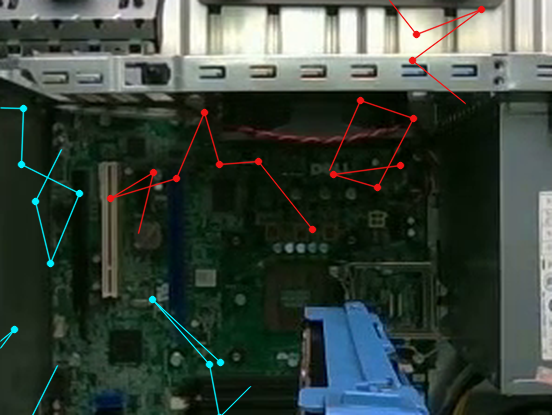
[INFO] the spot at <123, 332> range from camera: 0.47 metres
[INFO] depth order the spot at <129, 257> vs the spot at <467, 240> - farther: The spot at <129, 257>
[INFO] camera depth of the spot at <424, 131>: 0.45 metres
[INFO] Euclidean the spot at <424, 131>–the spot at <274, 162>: 0.10 metres
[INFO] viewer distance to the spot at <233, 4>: 0.49 metres
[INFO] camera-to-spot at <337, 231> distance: 0.47 metres
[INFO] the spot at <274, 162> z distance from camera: 0.47 metres
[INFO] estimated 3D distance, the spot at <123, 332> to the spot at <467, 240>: 0.22 metres
